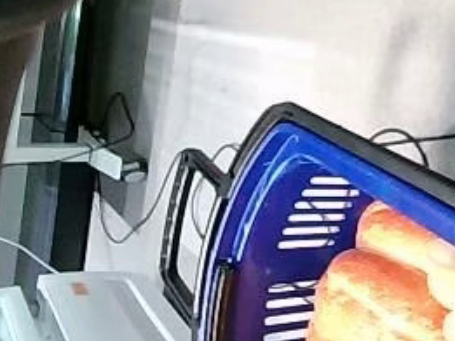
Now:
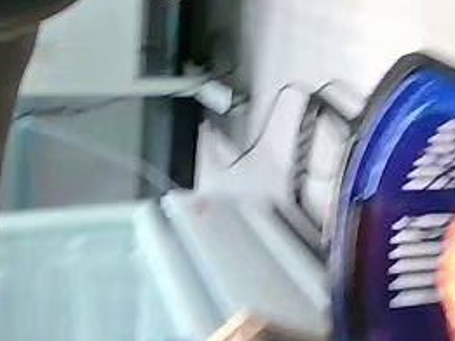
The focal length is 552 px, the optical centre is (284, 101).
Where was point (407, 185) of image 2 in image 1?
[279, 245]
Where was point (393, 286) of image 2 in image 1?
out of view
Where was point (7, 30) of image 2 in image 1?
on the gripper
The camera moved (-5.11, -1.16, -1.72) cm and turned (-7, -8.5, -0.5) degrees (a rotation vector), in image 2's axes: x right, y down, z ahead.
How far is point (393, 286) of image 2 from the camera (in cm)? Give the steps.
Same point in image 1: out of view, so can't triangulate
Estimated depth ≈ 56.3 cm
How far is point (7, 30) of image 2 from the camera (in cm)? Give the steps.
Same point in image 1: it moves with the camera, so can't triangulate
Estimated depth ≈ 5.3 cm
